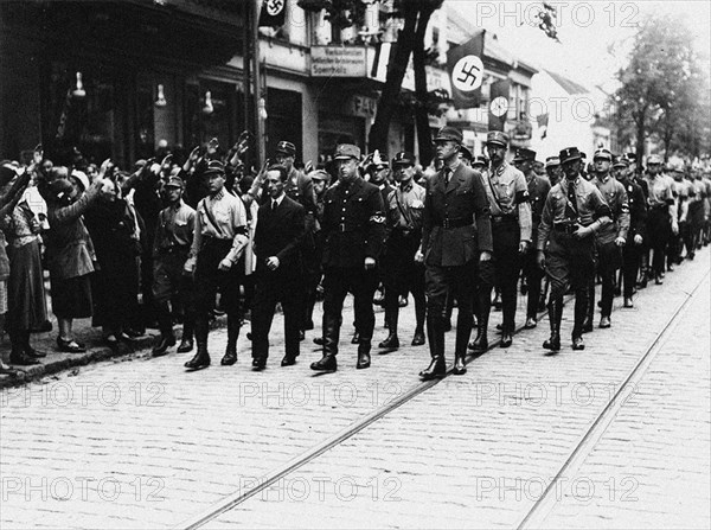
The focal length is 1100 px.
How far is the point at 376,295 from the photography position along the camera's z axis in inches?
667

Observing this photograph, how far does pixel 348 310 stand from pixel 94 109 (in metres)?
7.00

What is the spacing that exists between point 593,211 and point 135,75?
11.8 metres

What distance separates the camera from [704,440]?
7297mm

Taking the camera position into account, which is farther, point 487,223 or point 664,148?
point 664,148

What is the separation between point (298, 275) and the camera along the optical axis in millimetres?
10312

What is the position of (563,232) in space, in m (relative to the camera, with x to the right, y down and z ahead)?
(2.15, -0.33, 11.36)

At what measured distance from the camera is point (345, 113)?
3164 cm

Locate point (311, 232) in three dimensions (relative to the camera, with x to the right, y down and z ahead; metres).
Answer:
(-0.44, -0.32, 10.84)

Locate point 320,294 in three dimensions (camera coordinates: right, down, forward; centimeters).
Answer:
(-47, 40, 1492)

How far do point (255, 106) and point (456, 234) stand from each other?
7053 millimetres

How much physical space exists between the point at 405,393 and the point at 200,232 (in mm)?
2737

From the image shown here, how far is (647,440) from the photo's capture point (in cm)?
726

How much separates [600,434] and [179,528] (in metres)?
3.22

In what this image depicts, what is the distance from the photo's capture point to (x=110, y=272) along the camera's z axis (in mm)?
11492

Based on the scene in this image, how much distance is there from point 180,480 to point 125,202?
5.55 m

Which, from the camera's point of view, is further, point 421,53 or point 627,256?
point 421,53

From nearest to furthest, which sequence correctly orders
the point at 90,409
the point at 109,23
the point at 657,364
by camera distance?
the point at 90,409
the point at 657,364
the point at 109,23

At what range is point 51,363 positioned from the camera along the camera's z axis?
10.2 metres

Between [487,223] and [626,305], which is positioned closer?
[487,223]

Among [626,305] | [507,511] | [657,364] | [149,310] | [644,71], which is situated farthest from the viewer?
[644,71]

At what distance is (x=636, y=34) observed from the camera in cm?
4934

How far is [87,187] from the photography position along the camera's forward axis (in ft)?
36.1
